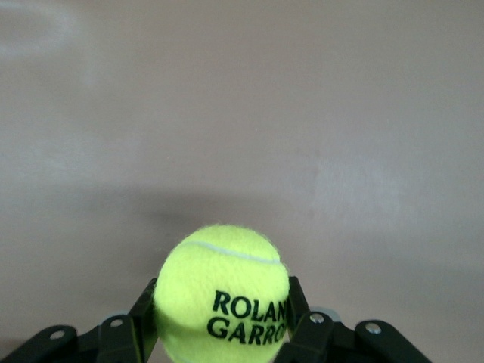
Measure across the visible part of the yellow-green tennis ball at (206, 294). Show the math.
Actual span ≈ 6.0 cm
Edge pixels: (153, 294), (287, 294)
Span in the image = 287 - 153 = 134 px
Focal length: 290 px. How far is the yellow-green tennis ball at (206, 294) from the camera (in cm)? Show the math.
Depth = focal length · actual span / span in the image = 290 · 6.0 / 134 = 13.0 cm
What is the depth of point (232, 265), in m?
0.126
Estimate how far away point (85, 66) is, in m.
0.349
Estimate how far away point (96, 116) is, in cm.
34.6
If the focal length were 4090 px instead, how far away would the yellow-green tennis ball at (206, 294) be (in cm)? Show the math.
Depth = focal length · actual span / span in the image = 4090 · 6.0 / 134 = 183.1 cm
